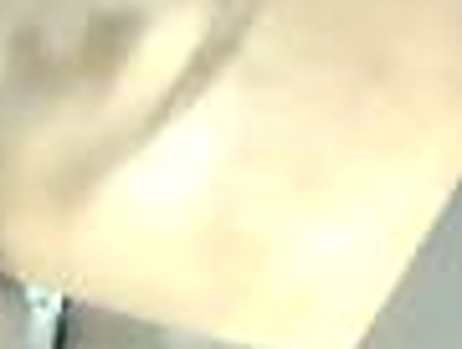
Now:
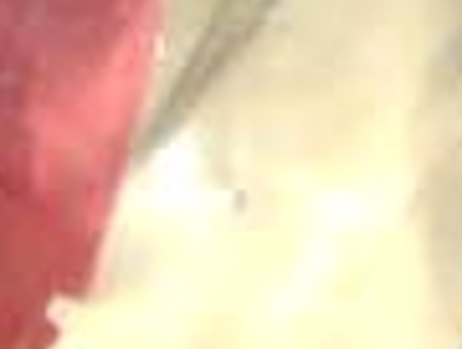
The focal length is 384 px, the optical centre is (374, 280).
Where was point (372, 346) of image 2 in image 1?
[415, 64]
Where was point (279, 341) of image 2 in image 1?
[328, 17]
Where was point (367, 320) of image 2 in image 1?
[411, 28]
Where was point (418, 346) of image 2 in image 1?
[459, 87]
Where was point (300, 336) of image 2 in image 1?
[348, 18]
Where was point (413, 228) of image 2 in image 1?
out of view
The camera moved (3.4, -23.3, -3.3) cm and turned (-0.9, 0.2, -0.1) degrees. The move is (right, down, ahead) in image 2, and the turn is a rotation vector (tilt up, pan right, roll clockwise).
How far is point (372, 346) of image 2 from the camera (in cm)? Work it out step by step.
Match in image 1: (415, 64)
Lens distortion: too large to triangulate
Depth by eye ≈ 31.5 cm
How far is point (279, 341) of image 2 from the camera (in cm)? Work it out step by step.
Match in image 1: (328, 17)
Lens distortion: too large to triangulate
Depth by eye ≈ 26.8 cm
